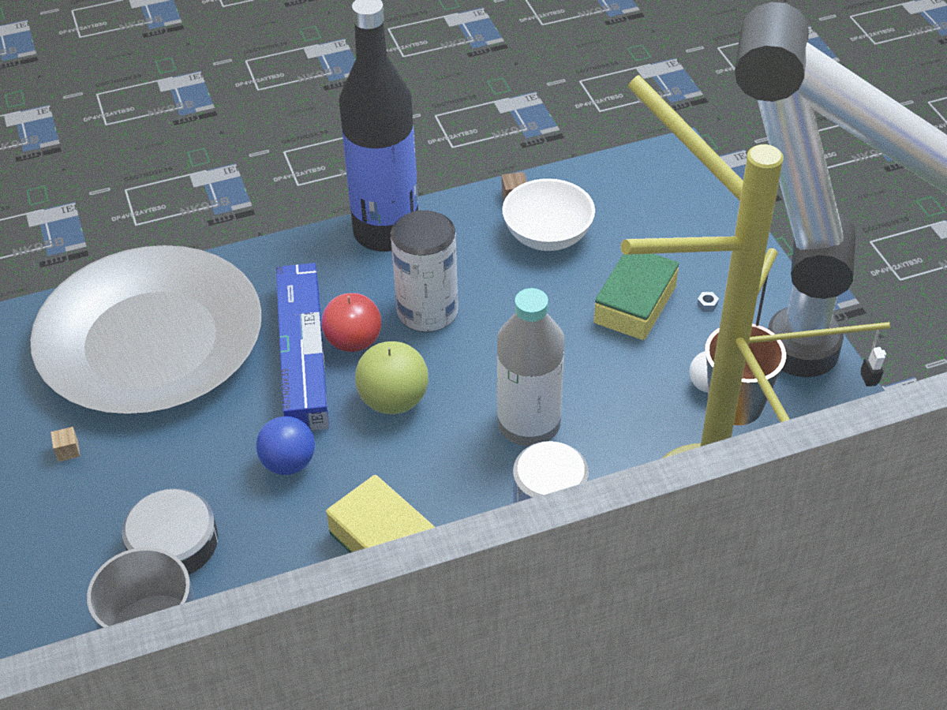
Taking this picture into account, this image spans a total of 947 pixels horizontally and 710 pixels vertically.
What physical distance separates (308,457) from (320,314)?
0.202 m

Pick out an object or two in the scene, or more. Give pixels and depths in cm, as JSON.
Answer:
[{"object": "can", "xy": [424, 270], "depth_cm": 147.5}, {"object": "bottle", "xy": [529, 371], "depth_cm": 136.1}]

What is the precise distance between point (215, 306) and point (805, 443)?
3.159 ft

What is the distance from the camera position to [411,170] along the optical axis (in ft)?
5.152

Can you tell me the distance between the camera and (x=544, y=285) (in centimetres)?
159.3

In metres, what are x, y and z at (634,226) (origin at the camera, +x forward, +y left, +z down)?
(1.653, -0.183, -0.147)

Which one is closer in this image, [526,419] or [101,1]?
[526,419]

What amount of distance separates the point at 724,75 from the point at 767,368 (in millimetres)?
1945

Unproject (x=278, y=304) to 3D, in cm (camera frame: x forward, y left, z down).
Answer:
(153.0, 20.5, -5.4)

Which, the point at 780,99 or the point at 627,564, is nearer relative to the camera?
the point at 627,564

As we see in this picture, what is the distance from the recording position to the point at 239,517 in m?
1.392

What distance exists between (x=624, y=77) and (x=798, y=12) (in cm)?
194.3

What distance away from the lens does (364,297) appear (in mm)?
1517

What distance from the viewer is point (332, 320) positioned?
4.907ft

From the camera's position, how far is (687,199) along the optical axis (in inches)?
66.22

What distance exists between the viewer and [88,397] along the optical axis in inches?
57.93

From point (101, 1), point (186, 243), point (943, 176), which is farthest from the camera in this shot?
point (101, 1)

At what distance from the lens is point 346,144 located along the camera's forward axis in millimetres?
1542
